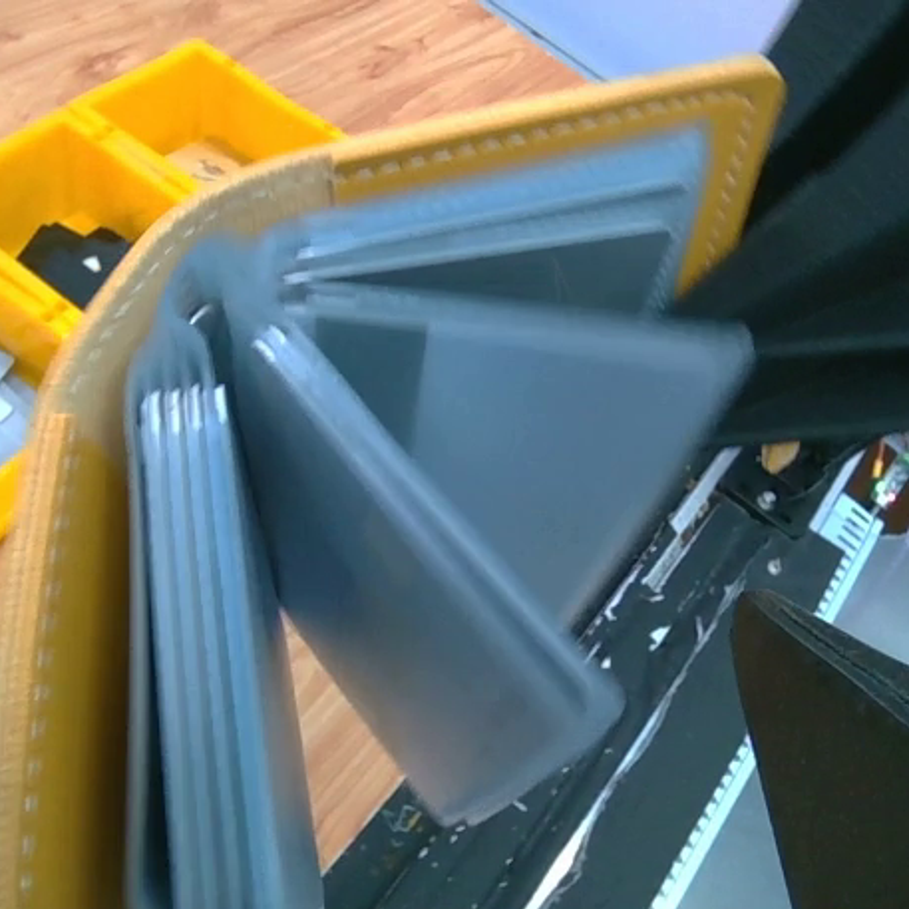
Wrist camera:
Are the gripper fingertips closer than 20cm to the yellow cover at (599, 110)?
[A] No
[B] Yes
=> [B]
